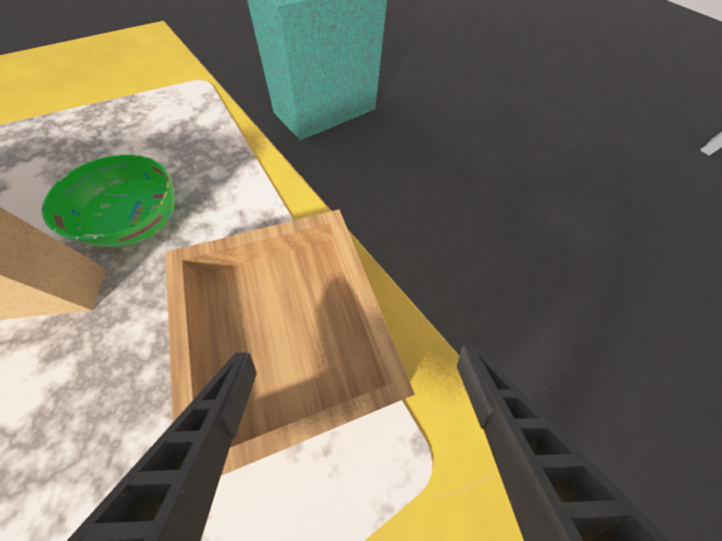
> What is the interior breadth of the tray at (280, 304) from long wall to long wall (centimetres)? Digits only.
9.2
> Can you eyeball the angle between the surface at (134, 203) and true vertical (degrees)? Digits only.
90
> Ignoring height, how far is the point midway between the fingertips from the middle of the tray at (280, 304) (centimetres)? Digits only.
5.0
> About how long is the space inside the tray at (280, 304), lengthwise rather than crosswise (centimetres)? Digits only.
10.5
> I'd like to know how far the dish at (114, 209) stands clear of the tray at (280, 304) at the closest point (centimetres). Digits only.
3.8
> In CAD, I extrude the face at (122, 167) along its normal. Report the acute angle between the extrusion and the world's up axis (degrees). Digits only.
71
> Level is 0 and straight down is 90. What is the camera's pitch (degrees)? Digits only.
62
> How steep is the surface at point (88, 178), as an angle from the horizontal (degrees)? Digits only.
72
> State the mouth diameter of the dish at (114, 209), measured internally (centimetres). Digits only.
7.5
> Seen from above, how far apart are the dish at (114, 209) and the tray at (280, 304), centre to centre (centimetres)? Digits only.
15.9
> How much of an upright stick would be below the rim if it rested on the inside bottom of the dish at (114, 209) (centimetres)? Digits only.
1.8
